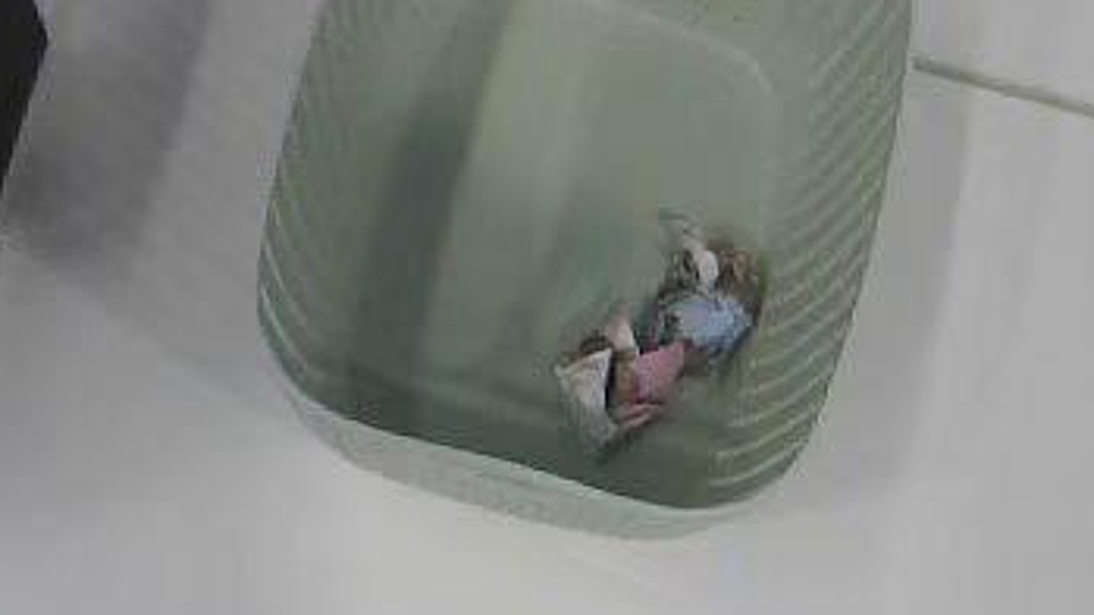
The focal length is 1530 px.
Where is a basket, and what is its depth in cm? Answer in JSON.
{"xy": [612, 14], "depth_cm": 51.5}
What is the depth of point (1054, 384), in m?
0.508
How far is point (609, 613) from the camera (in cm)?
46.2
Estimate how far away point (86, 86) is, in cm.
47.9
